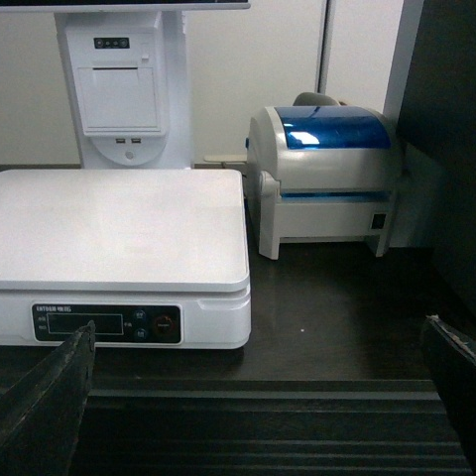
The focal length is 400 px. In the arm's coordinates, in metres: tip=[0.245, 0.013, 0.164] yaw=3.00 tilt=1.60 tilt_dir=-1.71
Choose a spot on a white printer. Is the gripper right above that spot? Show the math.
White printer: at (332, 174)
Where the gripper would land: below the image
Gap right in the image ≈ 0.122 m
Gap up in the image ≈ 0.385 m
Image right, in the arm's axes = (cos(yaw), sin(yaw)) = (cos(3.00), sin(3.00)) = (-0.990, 0.141)
Image up, in the arm's axes = (-sin(yaw), cos(yaw)) = (-0.141, -0.990)
Move = gap right · image right + gap up · image up = 0.122 · (-0.990, 0.141) + 0.385 · (-0.141, -0.990) = (-0.175, -0.364) m
Goal = tip + move = (0.245, 0.013) + (-0.175, -0.364) = (0.070, -0.351) m
Length of the move = √((-0.175)² + (-0.364)²) = 0.404 m
Lined up (within 0.02 m)? 0.404 ≥ 0.02, so no
